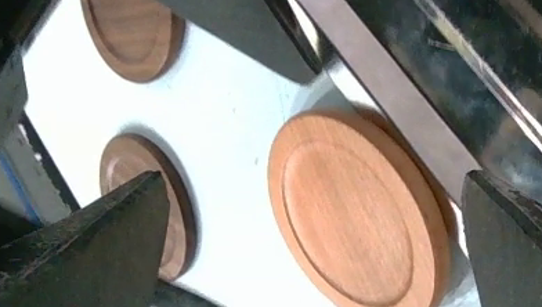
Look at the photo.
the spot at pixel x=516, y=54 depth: 17 centimetres.
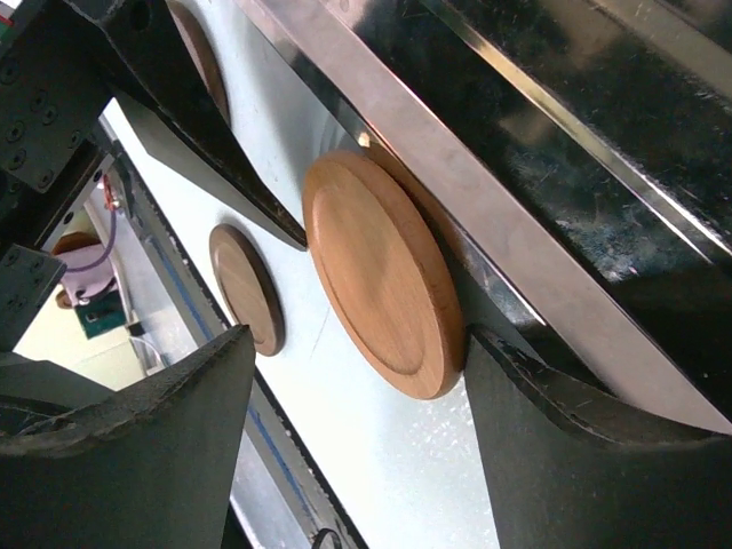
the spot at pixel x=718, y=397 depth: 10 centimetres.
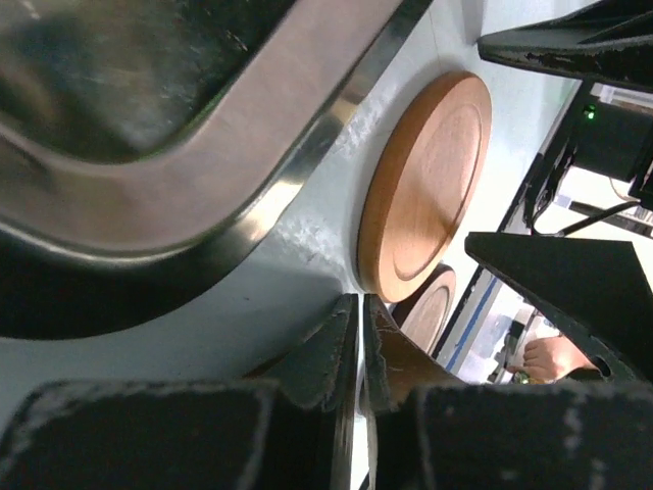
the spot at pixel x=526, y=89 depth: 24 centimetres.
